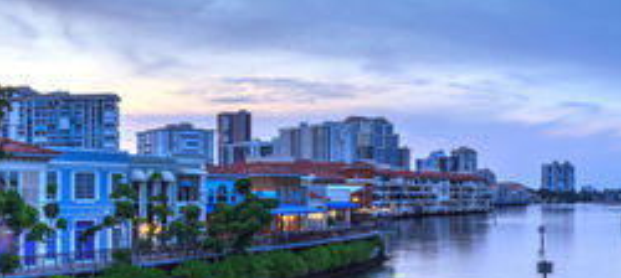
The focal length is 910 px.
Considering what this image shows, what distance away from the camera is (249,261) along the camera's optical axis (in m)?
49.6

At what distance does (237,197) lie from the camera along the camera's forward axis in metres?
68.9

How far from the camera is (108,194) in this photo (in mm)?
45935

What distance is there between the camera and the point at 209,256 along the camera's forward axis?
48.4 metres

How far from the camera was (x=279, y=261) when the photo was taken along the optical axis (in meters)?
53.7

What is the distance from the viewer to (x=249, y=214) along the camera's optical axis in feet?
162

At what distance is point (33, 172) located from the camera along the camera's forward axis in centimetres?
4183

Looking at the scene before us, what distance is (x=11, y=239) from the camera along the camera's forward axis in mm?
39868

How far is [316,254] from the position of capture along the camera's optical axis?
198ft

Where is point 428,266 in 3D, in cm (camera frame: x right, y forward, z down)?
(926, 7359, 1023)
